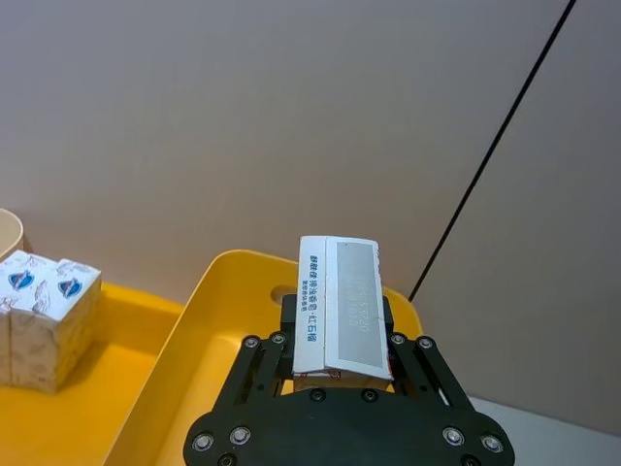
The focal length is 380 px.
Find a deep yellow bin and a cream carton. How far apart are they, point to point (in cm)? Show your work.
Deep yellow bin: at (231, 305), depth ≈ 40.1 cm
Cream carton: at (50, 330), depth ≈ 28.0 cm
Difference in the image plane ≈ 10.9 cm
Depth difference = 40.1 - 28.0 = 12.1 cm
Distance = √(difference in the image plane² + depth difference²) = √(10.9² + 12.1²) = 16.3 cm
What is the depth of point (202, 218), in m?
0.365
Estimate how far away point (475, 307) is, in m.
0.383
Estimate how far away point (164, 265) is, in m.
0.401
